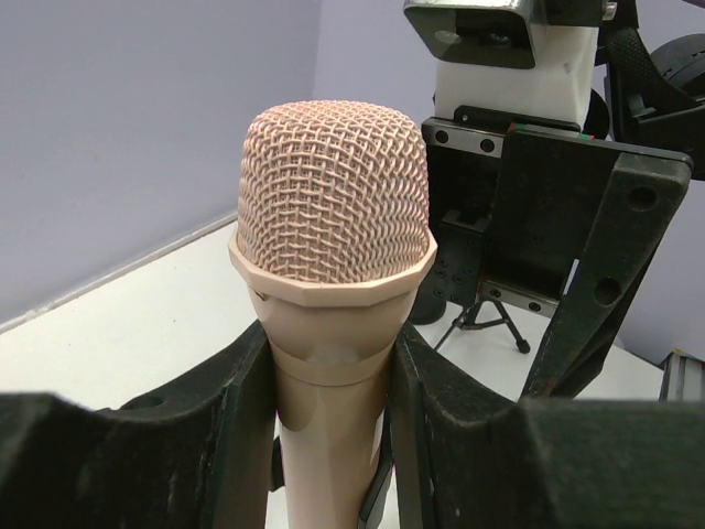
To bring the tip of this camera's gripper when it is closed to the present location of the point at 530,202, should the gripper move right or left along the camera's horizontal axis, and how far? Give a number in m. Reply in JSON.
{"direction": "right", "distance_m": 0.075}

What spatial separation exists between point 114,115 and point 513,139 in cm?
55.2

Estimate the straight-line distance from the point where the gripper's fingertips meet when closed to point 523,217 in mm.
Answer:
88

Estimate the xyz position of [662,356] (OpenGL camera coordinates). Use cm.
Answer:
(49.0, -13.8, -68.0)

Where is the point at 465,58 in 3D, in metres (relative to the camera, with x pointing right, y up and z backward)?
(0.040, 0.076, -0.155)

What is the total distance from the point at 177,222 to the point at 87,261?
152mm

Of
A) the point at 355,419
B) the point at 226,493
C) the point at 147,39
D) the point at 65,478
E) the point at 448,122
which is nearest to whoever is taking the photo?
the point at 65,478

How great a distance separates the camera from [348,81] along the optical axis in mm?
783

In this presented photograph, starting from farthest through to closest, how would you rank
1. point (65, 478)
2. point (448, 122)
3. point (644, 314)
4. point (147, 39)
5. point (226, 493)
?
point (644, 314) → point (147, 39) → point (448, 122) → point (226, 493) → point (65, 478)

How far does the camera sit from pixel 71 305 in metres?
0.579

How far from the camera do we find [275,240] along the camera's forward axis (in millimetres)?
90

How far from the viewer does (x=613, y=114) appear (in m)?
0.205

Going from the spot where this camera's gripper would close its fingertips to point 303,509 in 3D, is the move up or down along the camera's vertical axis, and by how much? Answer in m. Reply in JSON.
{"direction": "down", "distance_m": 0.064}

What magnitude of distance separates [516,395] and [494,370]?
43 mm

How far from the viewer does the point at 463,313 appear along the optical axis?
0.630 meters

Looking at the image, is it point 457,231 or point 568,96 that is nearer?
point 568,96

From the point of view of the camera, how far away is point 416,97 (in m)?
0.724

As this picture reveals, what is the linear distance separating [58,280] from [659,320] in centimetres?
88.6

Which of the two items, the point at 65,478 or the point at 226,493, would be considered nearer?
the point at 65,478

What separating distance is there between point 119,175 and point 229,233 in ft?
0.670

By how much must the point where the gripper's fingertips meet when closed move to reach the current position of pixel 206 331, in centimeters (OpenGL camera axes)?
(-19.4, -6.4, -42.9)

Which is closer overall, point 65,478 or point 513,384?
point 65,478

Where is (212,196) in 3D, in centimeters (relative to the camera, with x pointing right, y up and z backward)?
(-25.0, 12.7, -74.9)

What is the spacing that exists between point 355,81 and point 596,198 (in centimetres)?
70.2

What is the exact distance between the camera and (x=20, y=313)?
559mm

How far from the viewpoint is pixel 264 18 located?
663 mm

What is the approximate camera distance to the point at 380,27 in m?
0.704
